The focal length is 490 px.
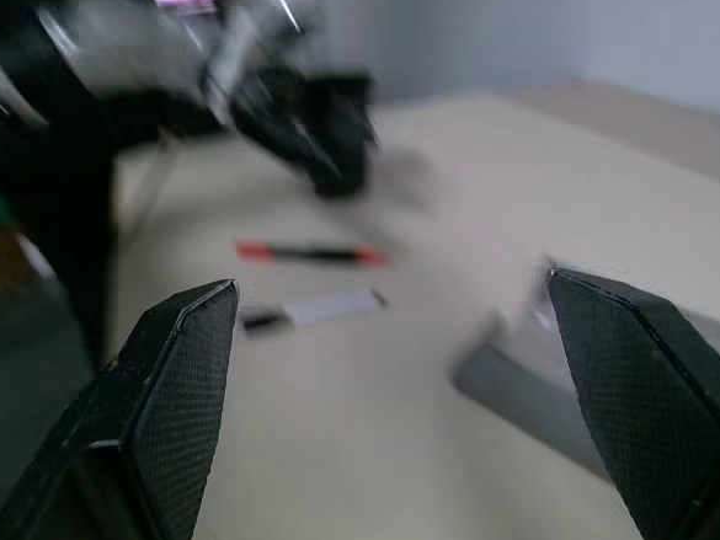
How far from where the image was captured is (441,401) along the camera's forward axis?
0.27 m

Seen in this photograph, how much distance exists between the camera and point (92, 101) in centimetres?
37.0

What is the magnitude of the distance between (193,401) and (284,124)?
31.5 centimetres

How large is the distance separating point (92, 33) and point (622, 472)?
0.40 metres

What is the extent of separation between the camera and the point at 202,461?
7.6 cm

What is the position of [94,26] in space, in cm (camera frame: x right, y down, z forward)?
(-18.8, -17.2, 33.6)

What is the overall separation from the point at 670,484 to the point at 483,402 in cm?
20.6

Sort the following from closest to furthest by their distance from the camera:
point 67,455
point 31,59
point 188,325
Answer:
point 67,455
point 188,325
point 31,59

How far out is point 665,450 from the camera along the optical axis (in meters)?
0.07

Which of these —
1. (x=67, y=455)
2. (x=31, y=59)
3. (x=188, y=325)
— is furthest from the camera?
(x=31, y=59)

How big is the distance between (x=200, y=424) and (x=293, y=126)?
0.32 m

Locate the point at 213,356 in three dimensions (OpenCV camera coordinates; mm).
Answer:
(-25, 15, 84)

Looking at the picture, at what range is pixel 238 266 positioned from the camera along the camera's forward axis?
39.5 centimetres

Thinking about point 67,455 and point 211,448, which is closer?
point 67,455

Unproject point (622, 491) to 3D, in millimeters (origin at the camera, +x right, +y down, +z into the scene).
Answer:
(41, 35, 77)

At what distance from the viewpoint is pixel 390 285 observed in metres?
0.36

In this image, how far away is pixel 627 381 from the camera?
7.5cm

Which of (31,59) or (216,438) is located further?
(31,59)

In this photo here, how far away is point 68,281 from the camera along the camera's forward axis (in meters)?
0.83

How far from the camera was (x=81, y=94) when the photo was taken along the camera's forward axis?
358 mm
